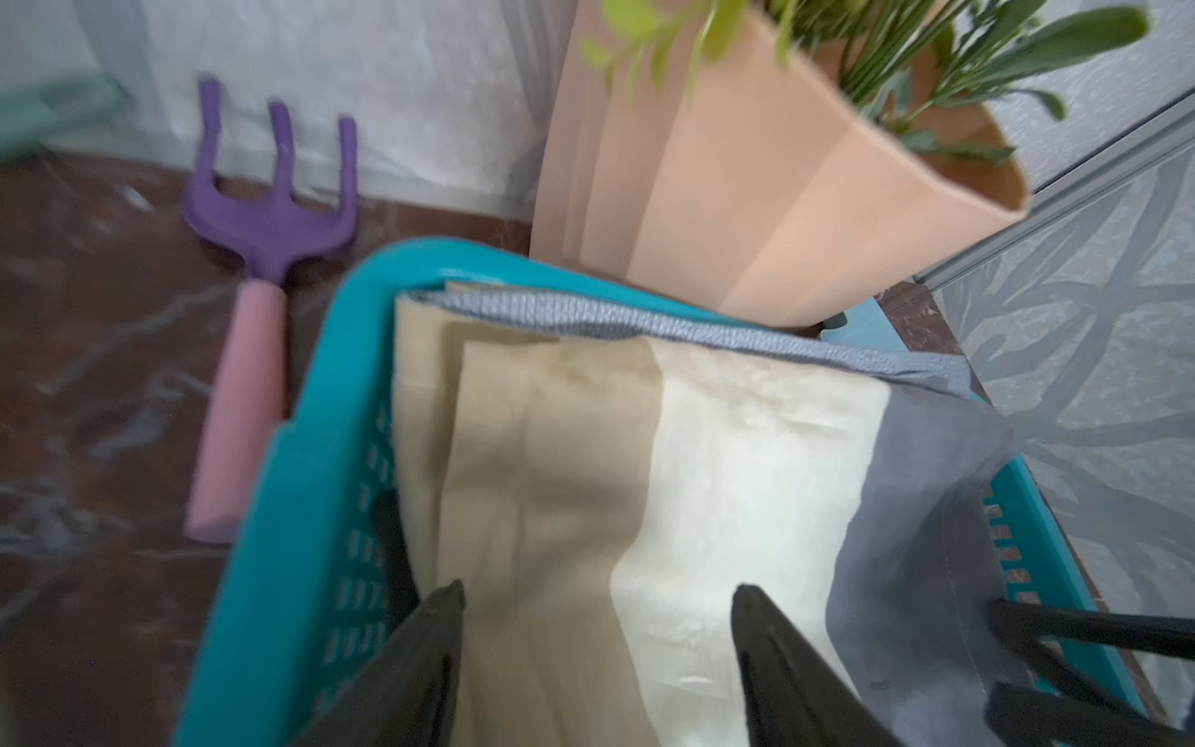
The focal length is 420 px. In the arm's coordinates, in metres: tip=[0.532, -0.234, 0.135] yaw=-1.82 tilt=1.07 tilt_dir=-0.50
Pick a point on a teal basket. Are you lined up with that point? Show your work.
Teal basket: pixel (296, 626)
Spot straight below the gripper: (486, 624)
Error right in the picture ~ -0.059 m
Error up in the picture ~ -0.004 m
Picture right, in the arm's axes = (cos(yaw), sin(yaw)) = (cos(-1.82), sin(-1.82)) = (-0.247, -0.969)
Picture up, in the arm's axes = (-sin(yaw), cos(yaw)) = (0.969, -0.247)
Move = error right * picture right + error up * picture up = -0.059 * (-0.247, -0.969) + (-0.004) * (0.969, -0.247) = (0.011, 0.058) m
Target = tip + move = (0.532, -0.234) + (0.011, 0.058) = (0.543, -0.176) m
Distance to move = sqrt(0.011**2 + 0.058**2) = 0.059 m
Lined up (within 0.02 m)? 0.059 >= 0.02, so no
